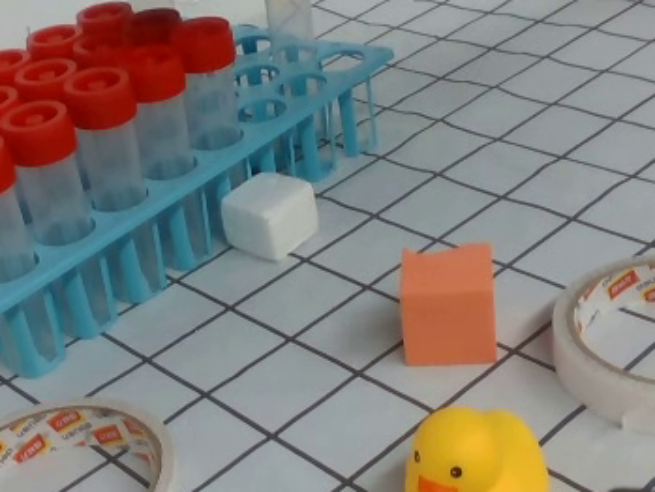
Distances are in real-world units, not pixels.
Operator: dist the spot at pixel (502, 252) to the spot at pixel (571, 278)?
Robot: 39mm
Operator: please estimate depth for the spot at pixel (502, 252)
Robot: 558mm
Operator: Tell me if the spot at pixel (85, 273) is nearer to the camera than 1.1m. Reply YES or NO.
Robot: YES
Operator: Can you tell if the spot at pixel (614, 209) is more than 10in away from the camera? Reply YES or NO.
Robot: YES
